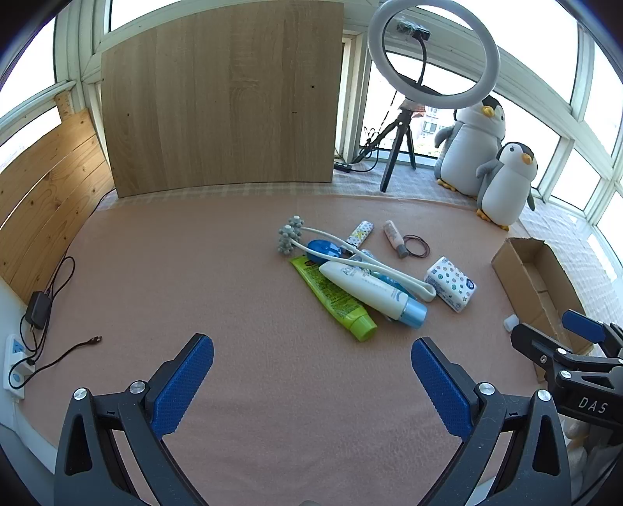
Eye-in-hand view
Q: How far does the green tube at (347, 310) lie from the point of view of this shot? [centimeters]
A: The camera is 27.8 cm from the green tube at (347, 310).
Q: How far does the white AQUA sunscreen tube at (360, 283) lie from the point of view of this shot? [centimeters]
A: The camera is 28.3 cm from the white AQUA sunscreen tube at (360, 283).
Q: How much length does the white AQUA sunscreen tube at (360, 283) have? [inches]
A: It measures roughly 5.6 in.
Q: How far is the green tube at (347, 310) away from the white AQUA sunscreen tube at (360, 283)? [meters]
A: Estimated: 0.035 m.
